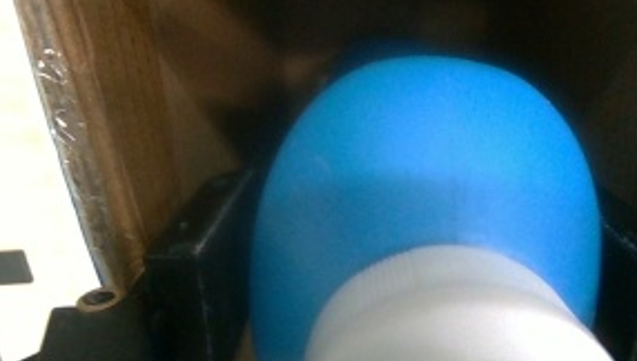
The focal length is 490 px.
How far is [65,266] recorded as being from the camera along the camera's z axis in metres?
0.30

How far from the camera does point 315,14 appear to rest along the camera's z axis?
222mm

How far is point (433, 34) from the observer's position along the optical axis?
219 mm

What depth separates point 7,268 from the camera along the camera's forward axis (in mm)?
300

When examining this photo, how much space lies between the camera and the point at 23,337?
319 millimetres

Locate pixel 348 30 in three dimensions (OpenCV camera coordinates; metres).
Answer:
(0.014, -0.069, 0.222)

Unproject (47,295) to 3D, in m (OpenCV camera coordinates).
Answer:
(-0.165, 0.070, 0.305)

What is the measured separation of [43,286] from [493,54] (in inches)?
11.34

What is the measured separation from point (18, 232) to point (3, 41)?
0.357 ft

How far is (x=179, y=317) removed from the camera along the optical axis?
71 millimetres

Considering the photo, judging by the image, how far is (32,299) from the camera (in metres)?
0.31

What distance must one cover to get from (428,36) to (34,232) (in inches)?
9.70

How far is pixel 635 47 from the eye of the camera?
0.08 meters

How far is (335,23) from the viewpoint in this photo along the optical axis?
0.22 meters

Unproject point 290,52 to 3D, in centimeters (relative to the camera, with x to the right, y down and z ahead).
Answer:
(-1.2, -5.9, 22.5)
